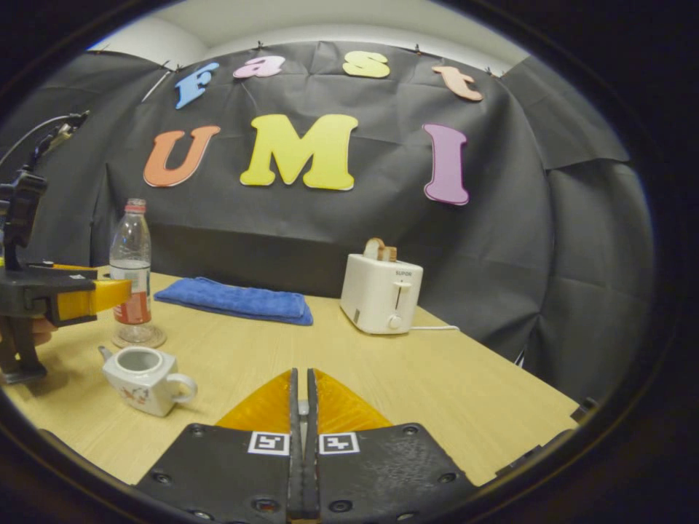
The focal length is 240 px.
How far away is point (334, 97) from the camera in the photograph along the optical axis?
2.159ft

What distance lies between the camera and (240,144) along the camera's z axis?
64.3 centimetres

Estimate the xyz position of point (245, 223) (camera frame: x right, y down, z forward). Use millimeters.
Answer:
(-310, -136, 642)

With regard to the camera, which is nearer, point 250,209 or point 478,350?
point 478,350

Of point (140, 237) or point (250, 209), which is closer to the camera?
point (140, 237)

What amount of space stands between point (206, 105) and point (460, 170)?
1.035 metres

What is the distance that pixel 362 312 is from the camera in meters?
0.453

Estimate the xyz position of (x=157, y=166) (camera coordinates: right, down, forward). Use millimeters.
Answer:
(-735, -455, 620)

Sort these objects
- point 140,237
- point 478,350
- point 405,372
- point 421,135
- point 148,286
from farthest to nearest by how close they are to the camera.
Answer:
point 421,135 → point 478,350 → point 405,372 → point 148,286 → point 140,237

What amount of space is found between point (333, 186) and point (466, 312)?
0.602 m

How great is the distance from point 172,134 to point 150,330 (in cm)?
94.4

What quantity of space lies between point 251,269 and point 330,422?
0.651m

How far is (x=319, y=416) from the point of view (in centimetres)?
8.1

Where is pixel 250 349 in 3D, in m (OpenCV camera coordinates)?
(-0.143, 0.151, 0.305)

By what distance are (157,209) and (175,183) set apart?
12.9 centimetres

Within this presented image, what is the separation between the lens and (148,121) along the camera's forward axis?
60.2 cm

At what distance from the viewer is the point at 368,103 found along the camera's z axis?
65.6 cm

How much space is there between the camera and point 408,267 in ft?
1.444

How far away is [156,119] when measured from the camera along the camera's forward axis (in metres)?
0.615

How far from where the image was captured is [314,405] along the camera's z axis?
9.1 cm

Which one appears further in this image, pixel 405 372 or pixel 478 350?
pixel 478 350

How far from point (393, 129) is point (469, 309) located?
69.6 centimetres

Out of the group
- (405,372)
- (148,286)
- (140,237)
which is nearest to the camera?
(140,237)
